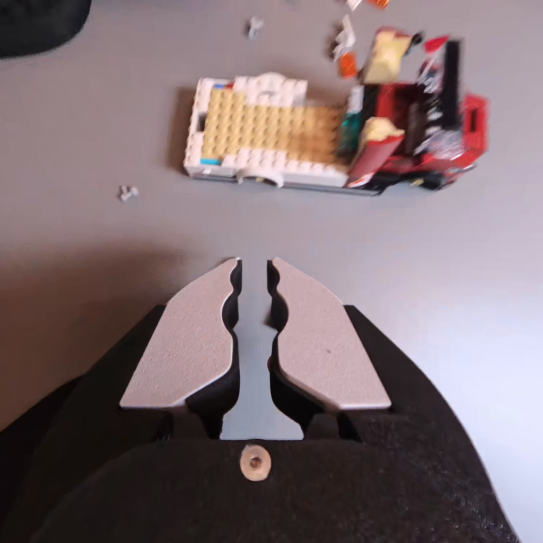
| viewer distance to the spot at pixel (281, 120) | 17.7 cm. |
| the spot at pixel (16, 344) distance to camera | 17.6 cm. |
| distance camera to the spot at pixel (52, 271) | 18.3 cm. |
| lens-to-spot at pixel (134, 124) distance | 19.9 cm. |
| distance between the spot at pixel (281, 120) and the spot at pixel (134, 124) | 11.5 cm. |
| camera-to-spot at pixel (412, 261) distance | 18.4 cm. |
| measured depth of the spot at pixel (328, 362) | 7.4 cm. |
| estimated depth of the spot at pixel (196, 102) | 18.0 cm. |
